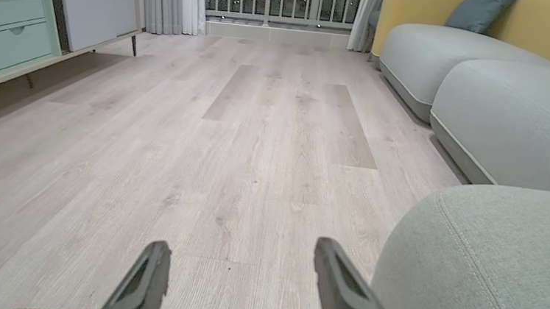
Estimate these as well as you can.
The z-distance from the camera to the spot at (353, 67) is 3.134 m.
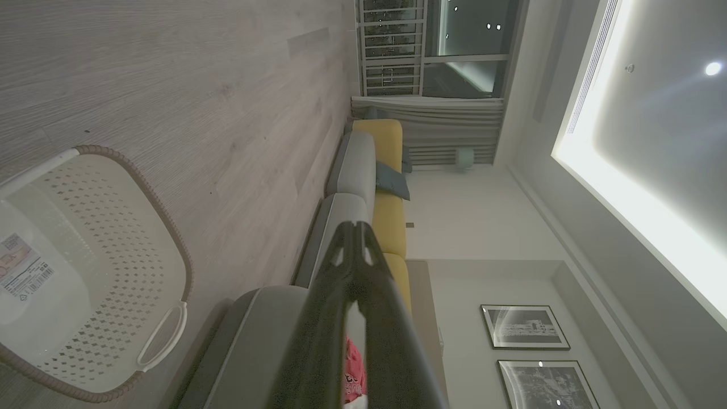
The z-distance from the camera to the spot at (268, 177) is 1.181 m.
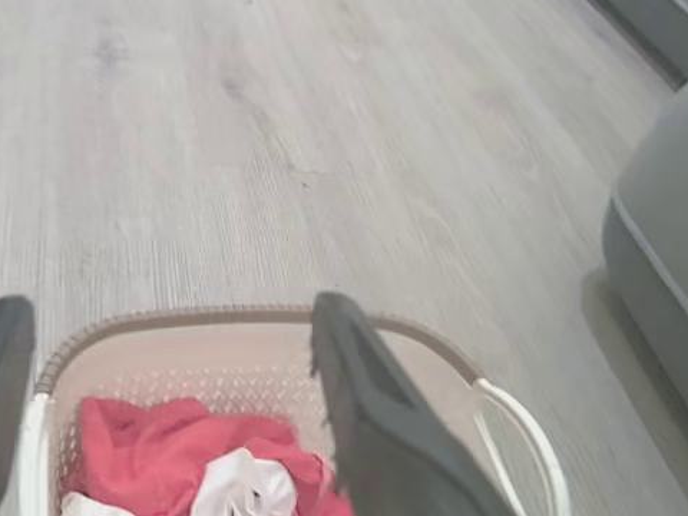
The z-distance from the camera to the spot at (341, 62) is 1.056 m.
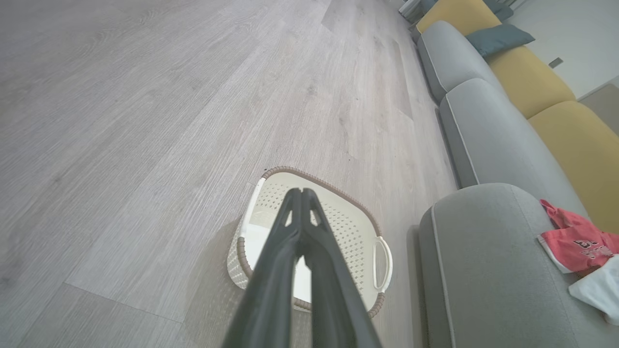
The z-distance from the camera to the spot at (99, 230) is 0.393 m.
